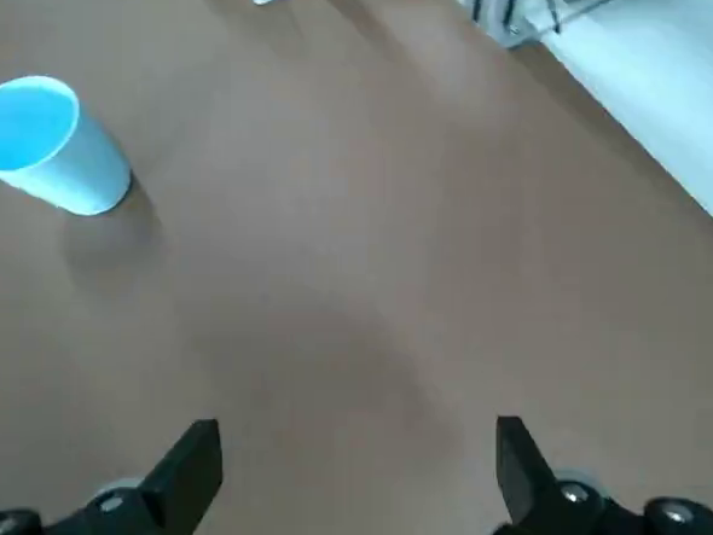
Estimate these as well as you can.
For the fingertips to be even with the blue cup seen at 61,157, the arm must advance 6.5 in.
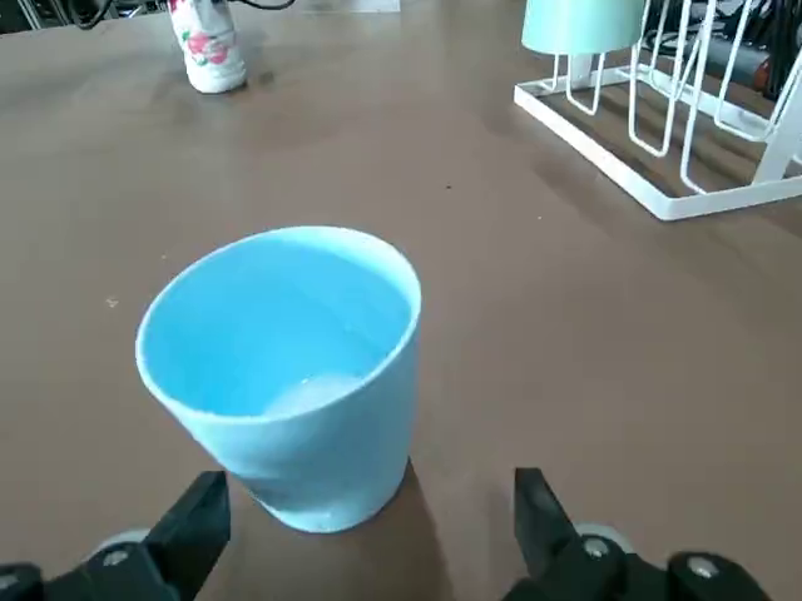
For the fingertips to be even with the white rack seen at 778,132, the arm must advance 5.2 in.
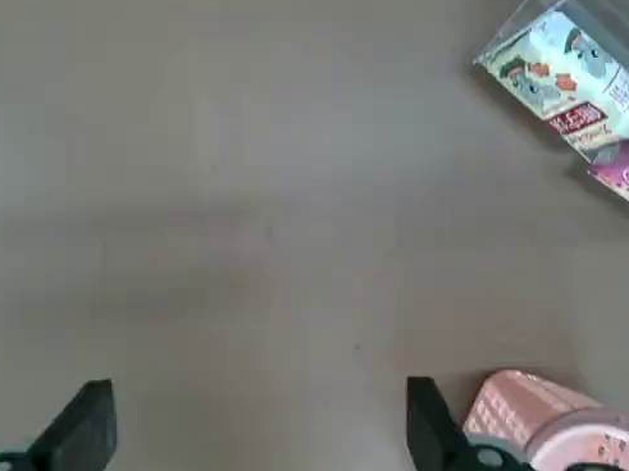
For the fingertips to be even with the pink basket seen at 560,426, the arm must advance 10.6 in.
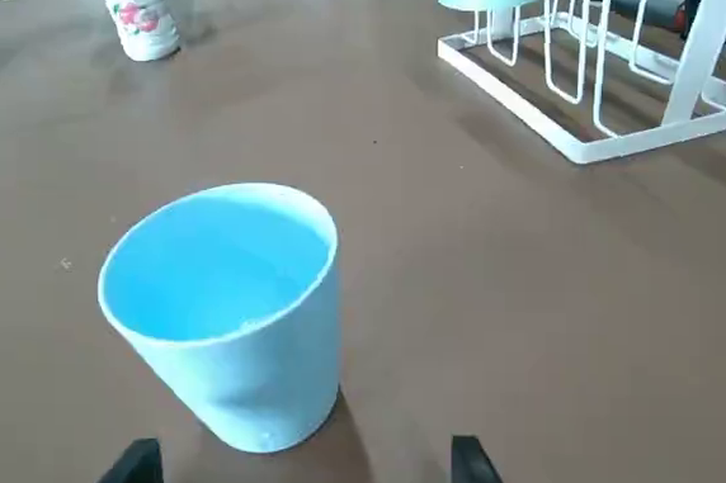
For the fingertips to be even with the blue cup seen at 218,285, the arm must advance 1.8 in.
